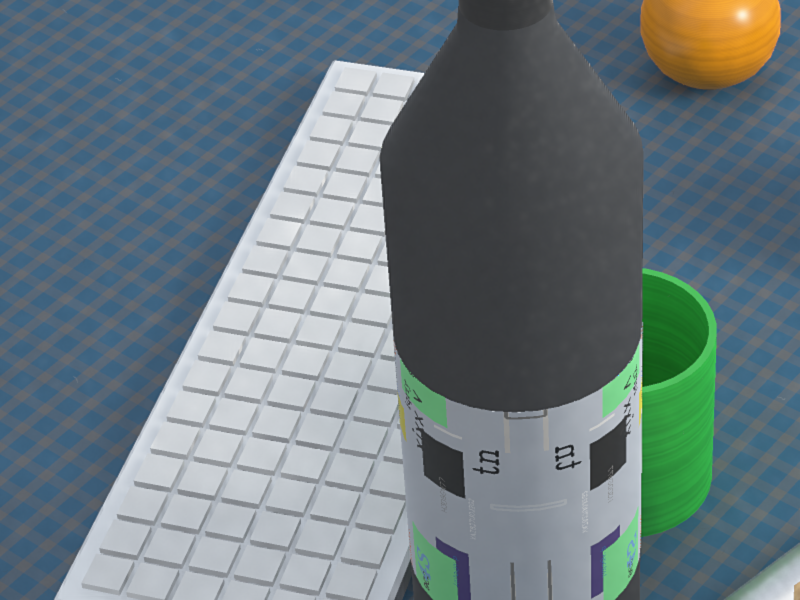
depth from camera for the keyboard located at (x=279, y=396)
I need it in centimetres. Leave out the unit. 111.7
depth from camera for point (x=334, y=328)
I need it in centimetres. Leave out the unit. 114.5
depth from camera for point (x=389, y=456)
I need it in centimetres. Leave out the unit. 108.7
